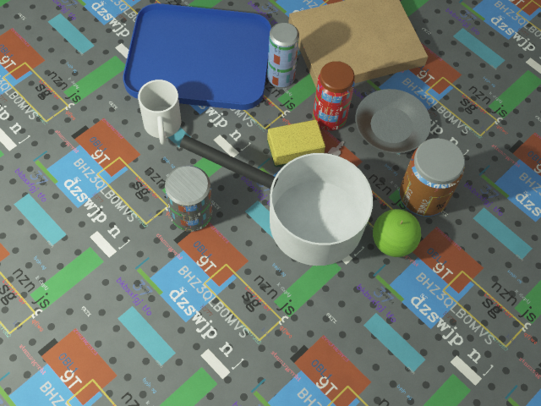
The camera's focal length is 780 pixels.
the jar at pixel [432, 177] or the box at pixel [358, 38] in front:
the jar
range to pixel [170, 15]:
1.6 meters
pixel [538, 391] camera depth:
1.2 meters
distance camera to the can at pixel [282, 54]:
1.4 meters
